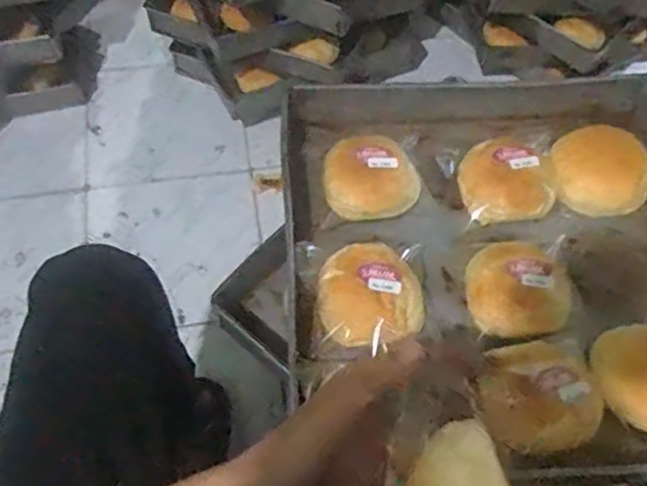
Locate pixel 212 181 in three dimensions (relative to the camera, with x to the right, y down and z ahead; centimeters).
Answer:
(-19.9, -11.0, 114.5)

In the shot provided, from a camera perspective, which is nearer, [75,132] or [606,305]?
[606,305]

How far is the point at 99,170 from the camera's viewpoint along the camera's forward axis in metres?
1.149

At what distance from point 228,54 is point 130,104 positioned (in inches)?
9.38

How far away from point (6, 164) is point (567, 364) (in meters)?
1.023

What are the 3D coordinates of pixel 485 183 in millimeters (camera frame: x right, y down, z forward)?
(161, -59, 634)

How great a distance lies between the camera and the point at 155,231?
1093mm

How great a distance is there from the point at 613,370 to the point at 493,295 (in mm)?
116

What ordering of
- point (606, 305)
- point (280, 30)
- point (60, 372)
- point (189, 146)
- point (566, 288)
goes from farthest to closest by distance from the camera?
1. point (189, 146)
2. point (280, 30)
3. point (606, 305)
4. point (566, 288)
5. point (60, 372)

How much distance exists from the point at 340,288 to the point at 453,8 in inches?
36.81

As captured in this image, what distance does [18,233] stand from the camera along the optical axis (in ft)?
3.566

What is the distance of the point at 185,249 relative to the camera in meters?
1.084

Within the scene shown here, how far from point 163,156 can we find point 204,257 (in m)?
0.214

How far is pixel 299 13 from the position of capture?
3.377 feet

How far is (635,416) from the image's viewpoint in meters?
0.528

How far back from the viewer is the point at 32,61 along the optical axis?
112.1cm

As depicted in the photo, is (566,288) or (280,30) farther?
(280,30)

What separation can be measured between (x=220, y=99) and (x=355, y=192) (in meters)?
0.646

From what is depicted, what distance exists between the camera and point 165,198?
1.115 m

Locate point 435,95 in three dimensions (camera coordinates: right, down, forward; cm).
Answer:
(12.4, -16.3, 70.7)

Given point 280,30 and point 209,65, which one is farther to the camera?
point 209,65

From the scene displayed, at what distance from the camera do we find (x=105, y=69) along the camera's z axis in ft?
4.278

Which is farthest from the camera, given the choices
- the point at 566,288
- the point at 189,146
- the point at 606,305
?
the point at 189,146
